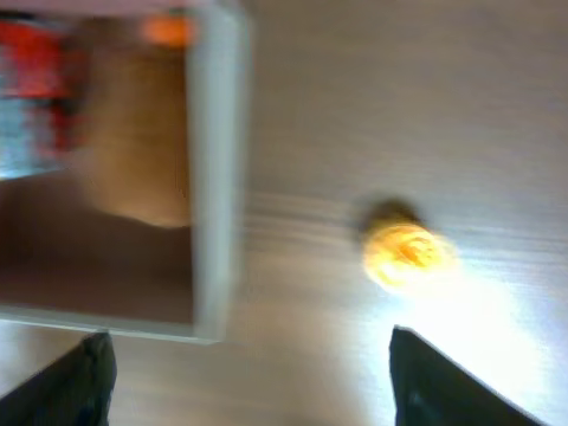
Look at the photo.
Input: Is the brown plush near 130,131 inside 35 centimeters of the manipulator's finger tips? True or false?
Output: True
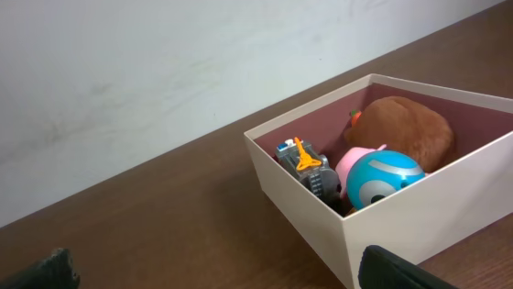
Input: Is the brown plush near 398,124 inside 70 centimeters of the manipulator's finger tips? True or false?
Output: True
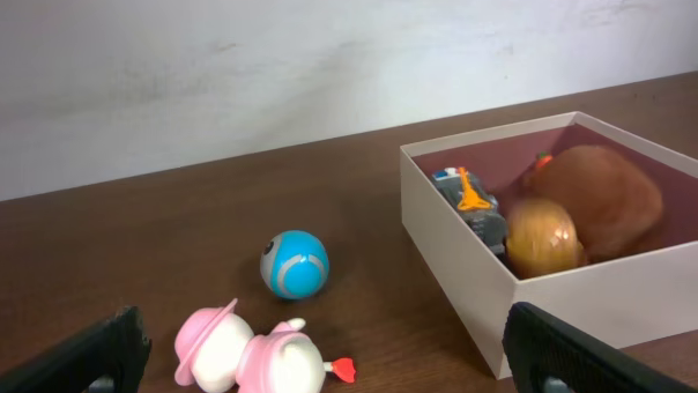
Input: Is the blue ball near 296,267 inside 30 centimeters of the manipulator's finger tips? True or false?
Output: True
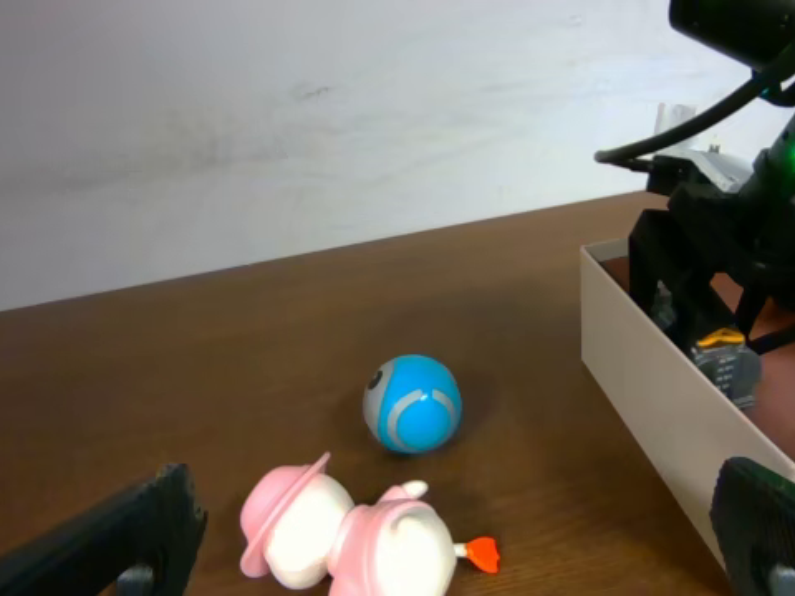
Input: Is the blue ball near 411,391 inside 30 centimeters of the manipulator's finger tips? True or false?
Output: True
